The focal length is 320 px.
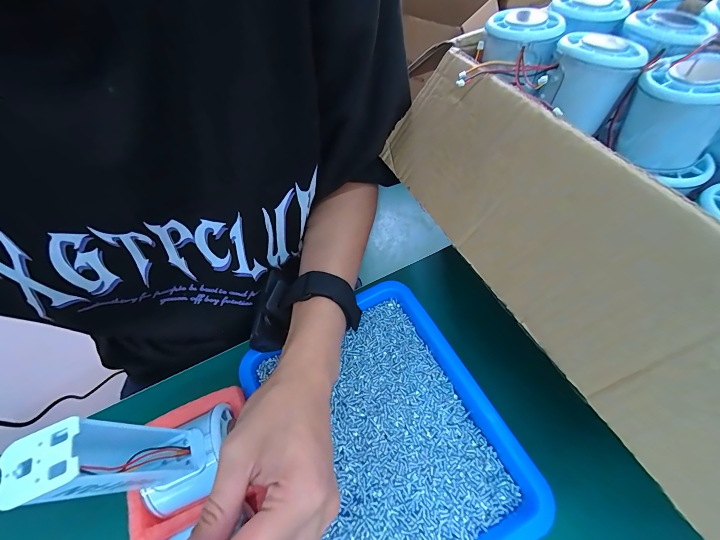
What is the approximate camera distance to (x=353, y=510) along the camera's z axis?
239 mm

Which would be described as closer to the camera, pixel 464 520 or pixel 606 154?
pixel 606 154

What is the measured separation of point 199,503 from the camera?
8.64 inches

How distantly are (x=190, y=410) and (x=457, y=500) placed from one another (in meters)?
0.215

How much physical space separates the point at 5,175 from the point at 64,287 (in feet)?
0.344

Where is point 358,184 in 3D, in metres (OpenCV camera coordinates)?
(-0.001, -0.082, 0.312)

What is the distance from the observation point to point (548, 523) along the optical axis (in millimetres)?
214

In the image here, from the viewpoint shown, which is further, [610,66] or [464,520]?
[464,520]

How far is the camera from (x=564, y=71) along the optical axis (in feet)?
0.738

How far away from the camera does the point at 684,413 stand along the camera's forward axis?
6.29 inches

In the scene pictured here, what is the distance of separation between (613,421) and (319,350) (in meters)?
0.175

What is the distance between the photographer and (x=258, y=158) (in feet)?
0.721

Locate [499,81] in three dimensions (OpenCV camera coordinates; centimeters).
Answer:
(9.9, -13.4, 23.0)

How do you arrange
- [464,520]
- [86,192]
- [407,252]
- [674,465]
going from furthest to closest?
[407,252], [464,520], [86,192], [674,465]

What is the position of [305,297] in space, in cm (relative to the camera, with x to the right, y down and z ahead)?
(-4.2, 2.1, 24.8)

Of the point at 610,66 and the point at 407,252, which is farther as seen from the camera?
the point at 407,252

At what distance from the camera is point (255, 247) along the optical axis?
272mm

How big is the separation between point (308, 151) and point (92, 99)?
12.5 cm

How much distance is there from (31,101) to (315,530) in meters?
0.249

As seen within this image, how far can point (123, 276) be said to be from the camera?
0.268m

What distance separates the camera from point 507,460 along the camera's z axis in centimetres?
24.1

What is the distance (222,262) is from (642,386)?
11.79 inches

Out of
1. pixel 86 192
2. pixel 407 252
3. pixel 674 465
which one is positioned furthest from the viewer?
pixel 407 252
